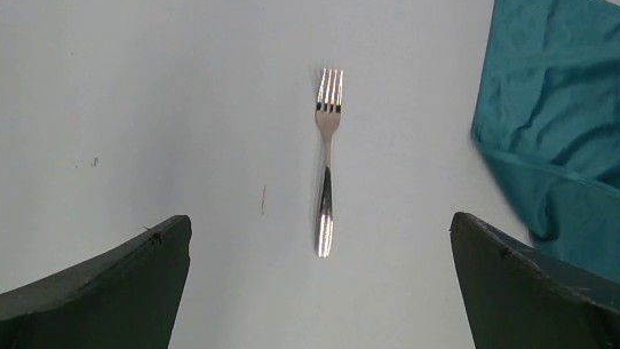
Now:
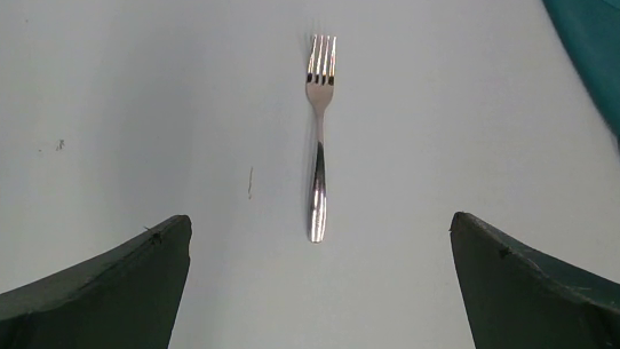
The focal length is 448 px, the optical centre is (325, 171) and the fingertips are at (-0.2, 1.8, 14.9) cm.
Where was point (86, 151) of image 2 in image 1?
[116, 168]
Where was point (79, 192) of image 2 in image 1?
[108, 205]
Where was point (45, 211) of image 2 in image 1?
[76, 221]
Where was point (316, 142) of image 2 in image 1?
[324, 165]
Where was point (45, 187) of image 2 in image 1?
[78, 199]
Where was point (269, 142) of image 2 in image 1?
[281, 164]
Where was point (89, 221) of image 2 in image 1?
[115, 231]
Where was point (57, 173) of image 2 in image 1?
[90, 187]
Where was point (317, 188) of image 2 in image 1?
[324, 207]
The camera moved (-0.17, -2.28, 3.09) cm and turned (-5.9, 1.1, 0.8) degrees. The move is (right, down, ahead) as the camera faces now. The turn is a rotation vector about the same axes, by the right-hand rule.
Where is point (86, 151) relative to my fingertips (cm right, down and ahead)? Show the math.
Same point in image 1: (116, 168)
Lens distortion: small
With the camera's turn undone = (116, 168) rotated by (5.9, -1.1, -0.8) degrees = (104, 124)
Disparity in y = 124 - 151 = -27 px
Pixels from centre = 124 - 171 = -47 px
Depth = (focal length × move down - pixels from centre × move ahead) / disparity = (448 × (-2.28) - (-47) × 3.09) / (-27) = (-1021.44 - (-145.23)) / (-27) = -876.21 / (-27) = 32.5 cm
Right of the camera = (x - centre x) × depth / focal length = (86 - 325) × 32.5 / 448 = -17.3 cm
Down from the camera = (y - centre y) × depth / focal length = (151 - 171) × 32.5 / 448 = -1.5 cm
From the fingertips = (right, down, depth) - fingertips = (-17.3, -1.5, 32.5) - (-0.2, 1.8, 14.9) = (-17.1, -3.3, 17.6) cm
If I closed now, would that point be between the fingertips? no
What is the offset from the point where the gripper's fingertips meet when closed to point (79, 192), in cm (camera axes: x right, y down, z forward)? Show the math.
Same point in image 1: (108, 205)
Lens distortion: small
With the camera's turn undone = (108, 205) rotated by (5.9, -1.1, -0.8) degrees = (98, 162)
Disparity in y = 162 - 192 = -30 px
Pixels from centre = 162 - 171 = -9 px
Depth = (focal length × move down - pixels from centre × move ahead) / disparity = (448 × (-2.28) - (-9) × 3.09) / (-30) = (-1021.44 - (-27.81)) / (-30) = -993.63 / (-30) = 33.1 cm
Right of the camera = (x - centre x) × depth / focal length = (79 - 325) × 33.1 / 448 = -18.2 cm
Down from the camera = (y - centre y) × depth / focal length = (192 - 171) × 33.1 / 448 = 1.6 cm
From the fingertips = (right, down, depth) - fingertips = (-18.2, 1.6, 33.1) - (-0.2, 1.8, 14.9) = (-18.0, -0.2, 18.2) cm
If I closed now, would that point be between the fingertips? no
